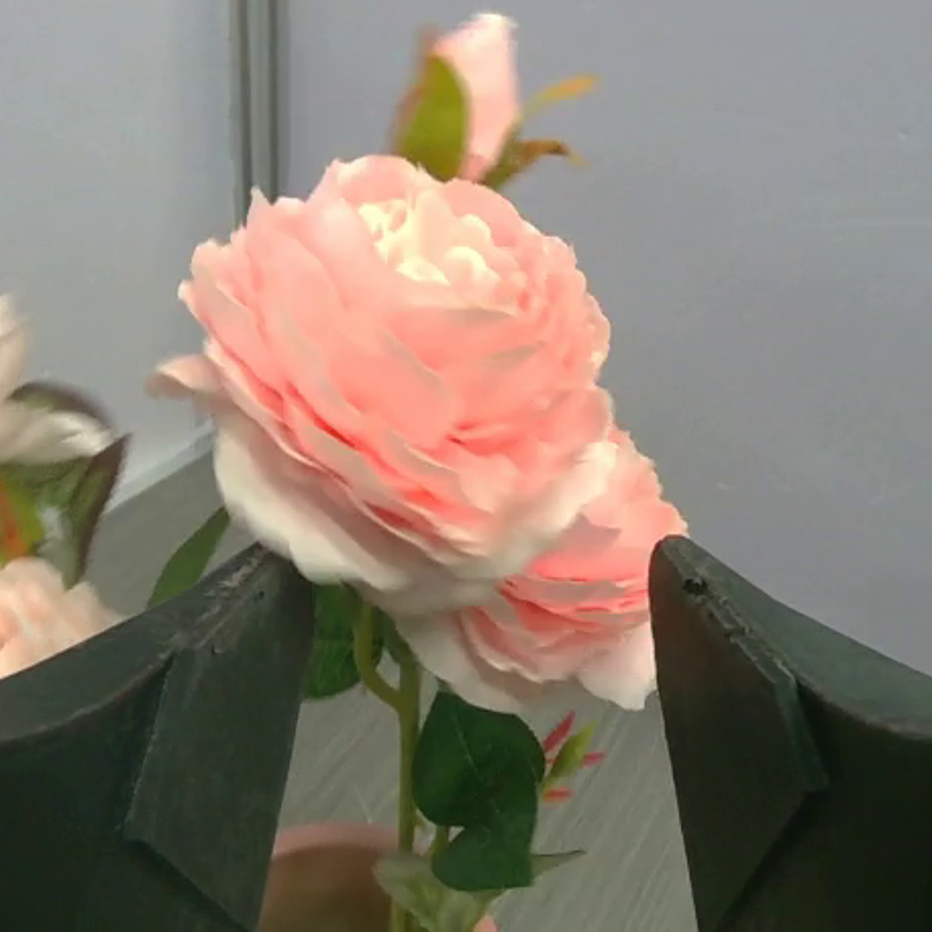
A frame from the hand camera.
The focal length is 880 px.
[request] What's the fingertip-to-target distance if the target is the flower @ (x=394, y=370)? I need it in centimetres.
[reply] 4.1 cm.
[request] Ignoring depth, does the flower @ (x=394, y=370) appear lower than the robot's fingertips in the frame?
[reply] No.
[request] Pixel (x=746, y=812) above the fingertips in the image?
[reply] No.
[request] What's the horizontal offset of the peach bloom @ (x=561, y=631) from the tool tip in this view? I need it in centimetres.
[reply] Right by 1.3 cm.
